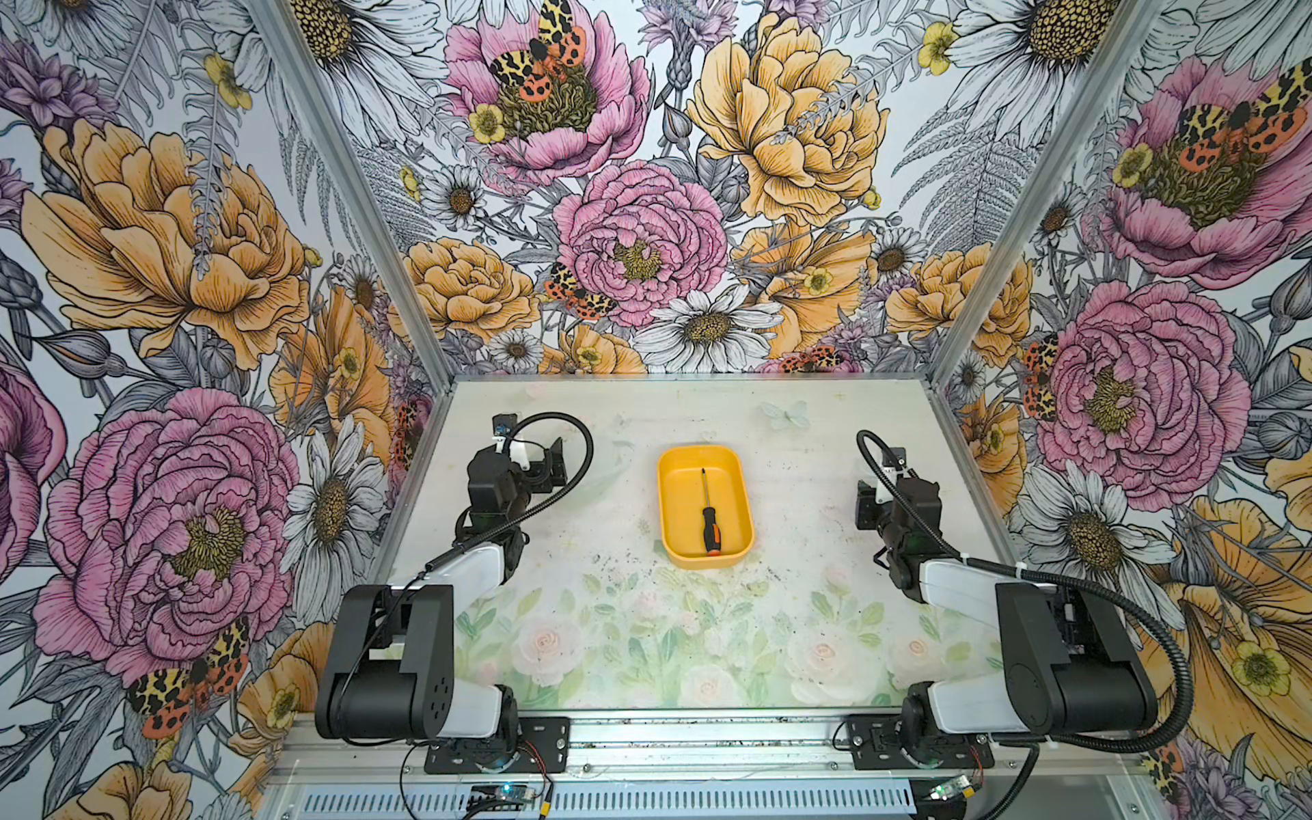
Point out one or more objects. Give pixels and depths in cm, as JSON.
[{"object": "screwdriver black orange handle", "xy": [712, 541], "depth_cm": 93.0}, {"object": "yellow plastic bin", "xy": [684, 494], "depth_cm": 104.4}]
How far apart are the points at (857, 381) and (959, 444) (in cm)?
26.4
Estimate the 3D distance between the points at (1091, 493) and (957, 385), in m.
0.43
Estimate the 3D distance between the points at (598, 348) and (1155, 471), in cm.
101.2
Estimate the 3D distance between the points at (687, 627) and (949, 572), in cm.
42.6
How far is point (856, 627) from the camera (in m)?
0.87
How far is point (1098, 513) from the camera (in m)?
0.82
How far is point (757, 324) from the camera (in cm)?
116.5
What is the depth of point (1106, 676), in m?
0.44
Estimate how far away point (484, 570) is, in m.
0.62
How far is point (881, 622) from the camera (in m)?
0.87
